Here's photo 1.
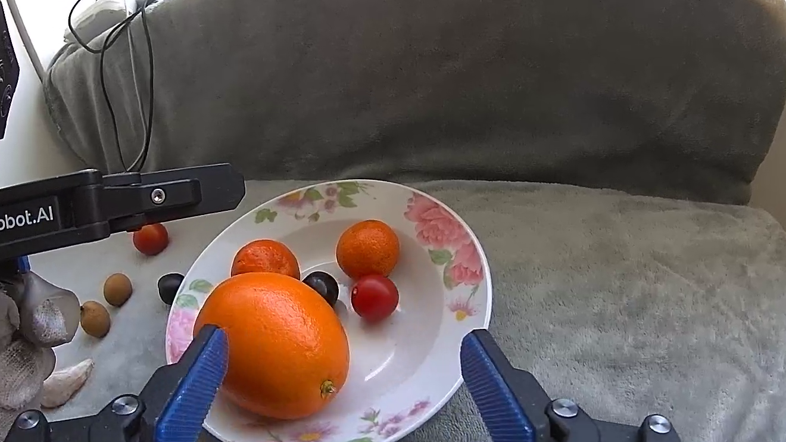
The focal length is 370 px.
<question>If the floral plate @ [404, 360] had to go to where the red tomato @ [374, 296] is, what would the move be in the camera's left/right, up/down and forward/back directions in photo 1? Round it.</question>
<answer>1 centimetre left, 3 centimetres up, 1 centimetre forward</answer>
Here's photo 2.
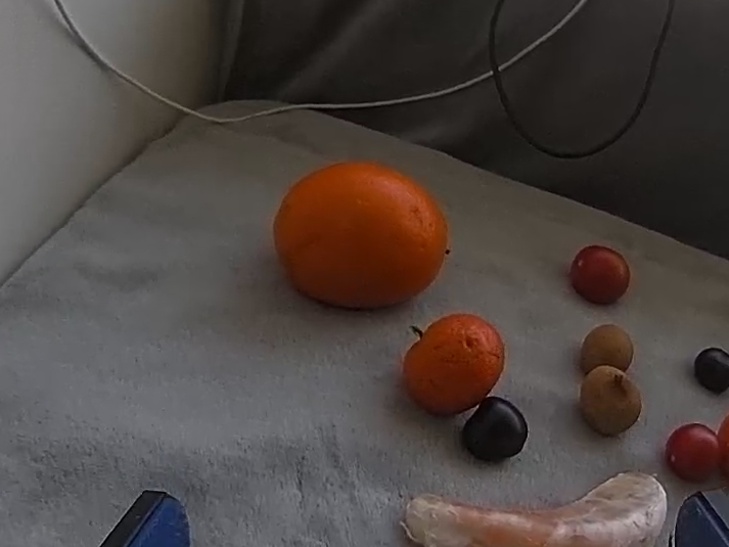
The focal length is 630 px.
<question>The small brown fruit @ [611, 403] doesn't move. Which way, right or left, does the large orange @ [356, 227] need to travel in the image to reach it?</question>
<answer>right</answer>
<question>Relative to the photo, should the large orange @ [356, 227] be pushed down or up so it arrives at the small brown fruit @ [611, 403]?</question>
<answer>down</answer>
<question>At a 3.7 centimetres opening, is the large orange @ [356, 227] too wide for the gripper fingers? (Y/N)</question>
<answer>Y</answer>
